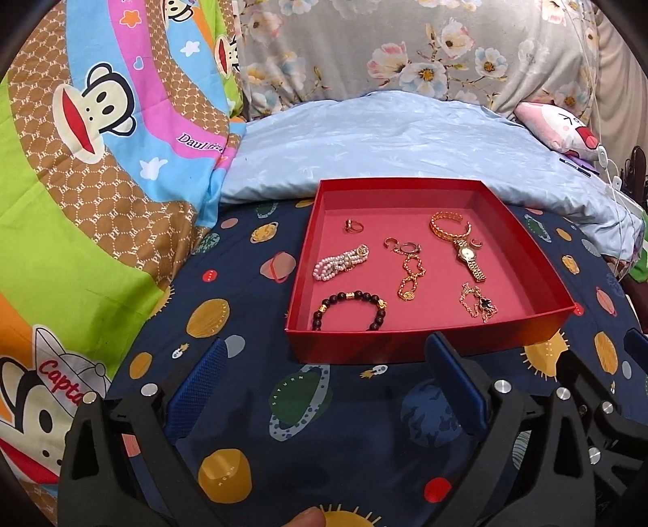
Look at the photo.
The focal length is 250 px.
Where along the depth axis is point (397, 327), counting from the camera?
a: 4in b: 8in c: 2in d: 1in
b: 8in
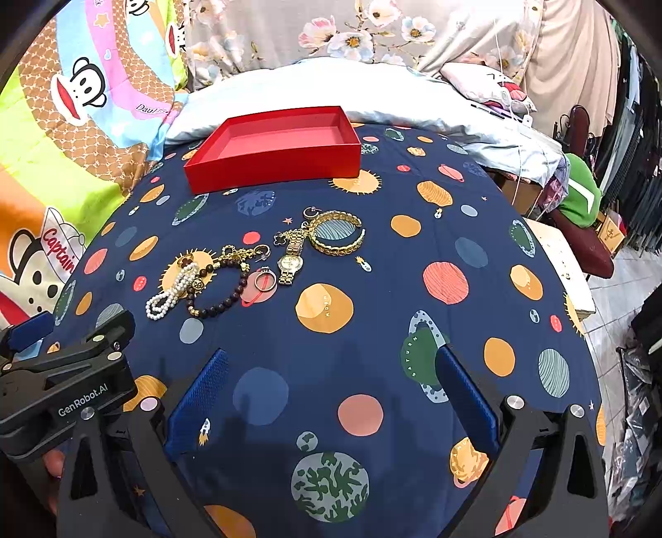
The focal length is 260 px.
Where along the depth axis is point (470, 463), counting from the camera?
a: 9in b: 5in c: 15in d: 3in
b: 5in
